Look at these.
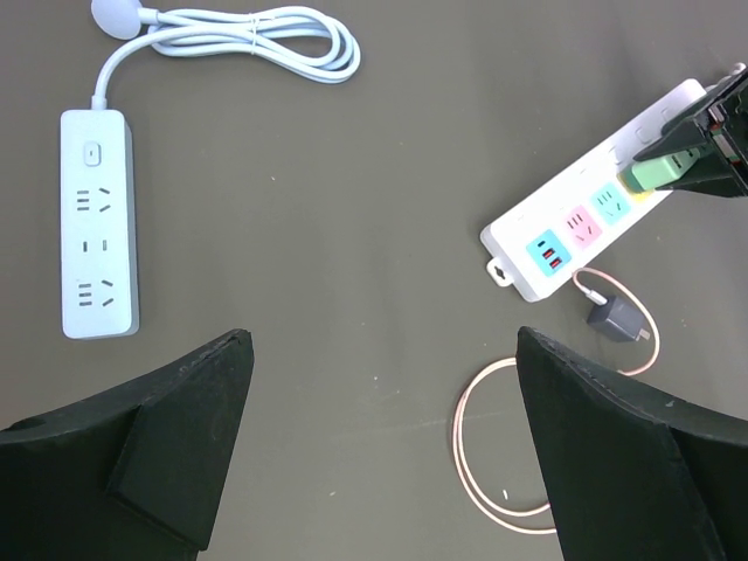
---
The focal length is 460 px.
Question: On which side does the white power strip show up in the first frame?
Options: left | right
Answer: right

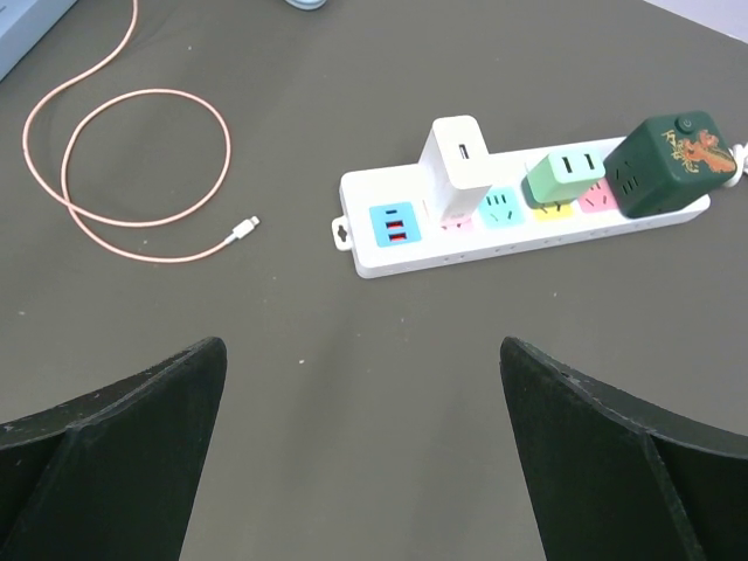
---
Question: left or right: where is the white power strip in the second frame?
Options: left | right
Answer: right

